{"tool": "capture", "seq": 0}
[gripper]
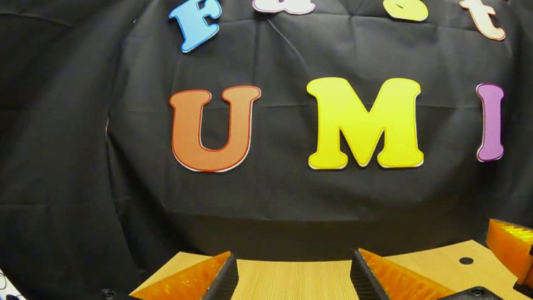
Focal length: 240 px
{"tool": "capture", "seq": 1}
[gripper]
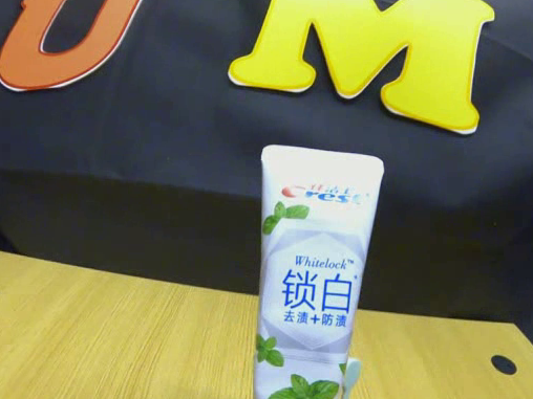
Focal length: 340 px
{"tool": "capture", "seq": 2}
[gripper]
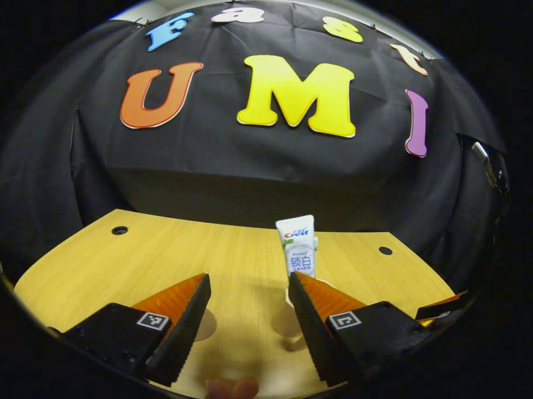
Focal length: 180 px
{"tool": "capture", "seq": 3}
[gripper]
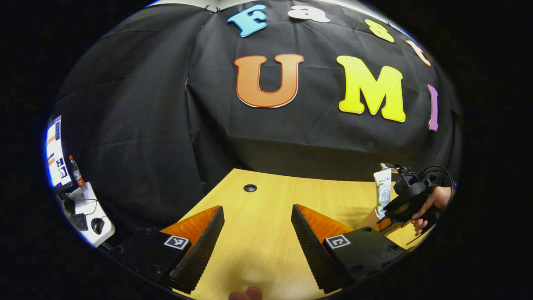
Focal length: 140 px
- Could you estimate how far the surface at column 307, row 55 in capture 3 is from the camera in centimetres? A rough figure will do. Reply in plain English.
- Depth: 46cm.
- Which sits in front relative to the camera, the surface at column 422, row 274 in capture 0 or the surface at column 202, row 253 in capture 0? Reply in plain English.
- The nearer one is the surface at column 422, row 274 in capture 0.
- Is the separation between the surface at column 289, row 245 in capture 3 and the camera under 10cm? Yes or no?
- no
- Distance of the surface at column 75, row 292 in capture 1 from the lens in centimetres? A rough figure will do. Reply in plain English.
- Roughly 45cm.
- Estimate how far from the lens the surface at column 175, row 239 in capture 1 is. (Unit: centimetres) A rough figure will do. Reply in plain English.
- I'd estimate 51cm.
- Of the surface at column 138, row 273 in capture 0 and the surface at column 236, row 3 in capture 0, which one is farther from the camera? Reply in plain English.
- The surface at column 236, row 3 in capture 0 sits farther back.
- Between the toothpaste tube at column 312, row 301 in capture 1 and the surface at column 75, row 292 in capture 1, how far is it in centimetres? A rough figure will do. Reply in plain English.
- 50cm or so.
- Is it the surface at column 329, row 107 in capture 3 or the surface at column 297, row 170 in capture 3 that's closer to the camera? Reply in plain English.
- That would be the surface at column 329, row 107 in capture 3.
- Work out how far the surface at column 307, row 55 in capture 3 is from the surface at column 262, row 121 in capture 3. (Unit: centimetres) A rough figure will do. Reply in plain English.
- That's roughly 41cm.
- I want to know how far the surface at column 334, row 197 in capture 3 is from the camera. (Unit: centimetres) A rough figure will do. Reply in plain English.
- Approximately 48cm.
